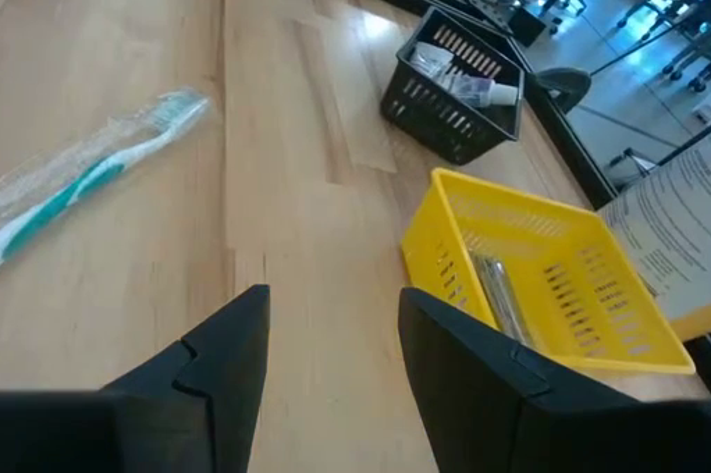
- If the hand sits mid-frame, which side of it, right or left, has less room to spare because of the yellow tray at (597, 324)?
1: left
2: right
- 2
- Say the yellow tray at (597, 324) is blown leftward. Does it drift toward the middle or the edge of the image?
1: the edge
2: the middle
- 2
